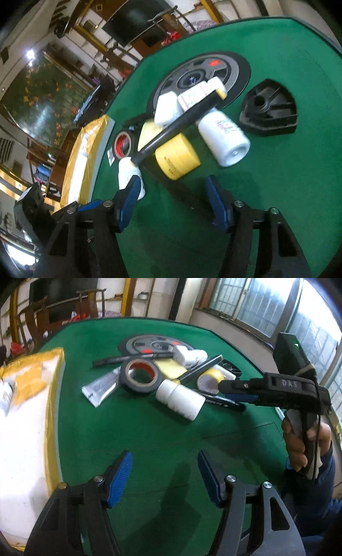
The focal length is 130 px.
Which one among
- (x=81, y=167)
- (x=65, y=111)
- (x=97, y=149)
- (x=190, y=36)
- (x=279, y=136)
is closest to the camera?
(x=279, y=136)

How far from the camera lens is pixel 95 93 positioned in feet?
5.148

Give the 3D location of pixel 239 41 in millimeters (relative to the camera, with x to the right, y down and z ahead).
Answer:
(164, -248, 212)

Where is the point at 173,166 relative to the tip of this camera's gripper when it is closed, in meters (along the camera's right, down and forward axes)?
(0.001, -0.016, -0.007)

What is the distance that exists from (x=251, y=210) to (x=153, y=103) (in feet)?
0.852

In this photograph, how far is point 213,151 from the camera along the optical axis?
0.117 m

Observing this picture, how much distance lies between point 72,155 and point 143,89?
0.329 meters

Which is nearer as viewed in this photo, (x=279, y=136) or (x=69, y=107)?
(x=279, y=136)

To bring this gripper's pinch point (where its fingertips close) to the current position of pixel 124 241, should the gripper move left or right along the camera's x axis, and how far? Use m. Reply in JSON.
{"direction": "left", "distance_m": 0.068}

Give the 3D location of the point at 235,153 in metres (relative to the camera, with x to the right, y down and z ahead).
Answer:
(0.056, 0.008, 0.107)

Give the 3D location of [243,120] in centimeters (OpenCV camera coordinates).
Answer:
(7.4, -2.5, 12.0)

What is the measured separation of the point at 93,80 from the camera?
2.595 m

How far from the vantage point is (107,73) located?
8.447 ft

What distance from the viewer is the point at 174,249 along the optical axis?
4.13 inches

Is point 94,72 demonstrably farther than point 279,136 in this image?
Yes

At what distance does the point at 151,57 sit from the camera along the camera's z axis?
55.5 cm

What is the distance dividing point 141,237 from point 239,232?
0.131 metres

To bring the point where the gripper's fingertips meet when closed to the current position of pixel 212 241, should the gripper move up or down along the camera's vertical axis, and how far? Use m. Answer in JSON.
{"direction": "down", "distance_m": 0.051}

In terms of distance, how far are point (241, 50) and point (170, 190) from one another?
29.1cm

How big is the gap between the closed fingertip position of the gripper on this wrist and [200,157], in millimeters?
41

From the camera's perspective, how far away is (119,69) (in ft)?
3.804

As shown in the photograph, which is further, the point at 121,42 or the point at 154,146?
the point at 121,42

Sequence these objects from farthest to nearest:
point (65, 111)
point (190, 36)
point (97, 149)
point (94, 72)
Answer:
point (94, 72), point (65, 111), point (190, 36), point (97, 149)

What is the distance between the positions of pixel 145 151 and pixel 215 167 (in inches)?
3.16

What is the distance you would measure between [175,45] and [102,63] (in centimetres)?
290.2

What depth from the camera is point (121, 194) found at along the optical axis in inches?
3.41

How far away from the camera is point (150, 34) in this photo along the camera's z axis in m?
1.642
